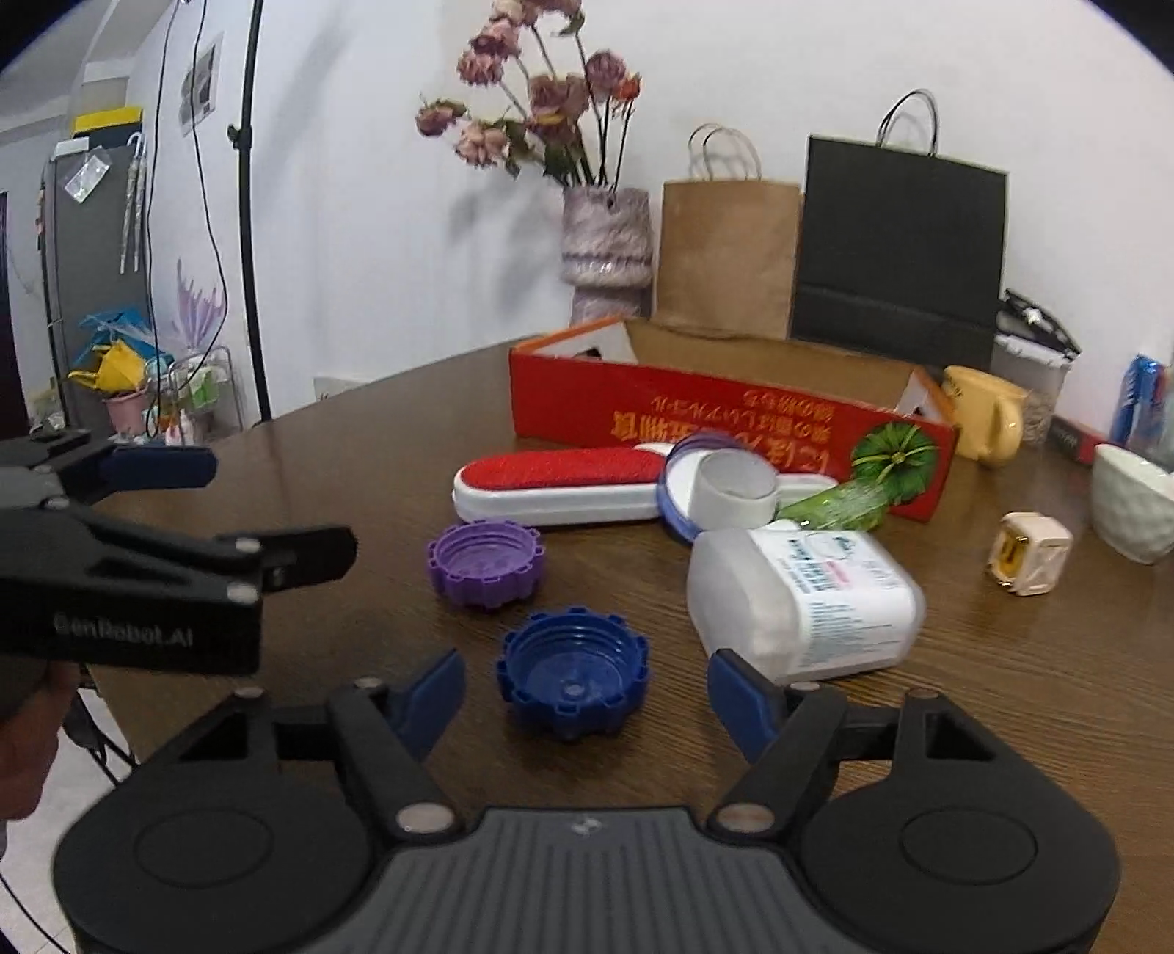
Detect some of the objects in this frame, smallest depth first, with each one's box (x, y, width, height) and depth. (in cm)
white plastic bottle: [687, 525, 238, 160]; 18.1 cm
blue plastic cap: [497, 607, 153, 133]; 19.3 cm
beige cube: [988, 512, 85, 84]; 23.4 cm
purple plastic cap: [427, 520, 118, 89]; 24.5 cm
tape roll: [689, 449, 89, 82]; 26.9 cm
tape roll: [656, 431, 88, 112]; 29.0 cm
red and white brush: [453, 445, 218, 82]; 29.5 cm
red cardboard box: [509, 318, 446, 203]; 31.7 cm
yellow mug: [943, 366, 84, 100]; 41.0 cm
black paper bag: [791, 136, 216, 234]; 49.5 cm
brown paper bag: [652, 125, 150, 215]; 64.5 cm
flower vase: [561, 186, 92, 140]; 66.9 cm

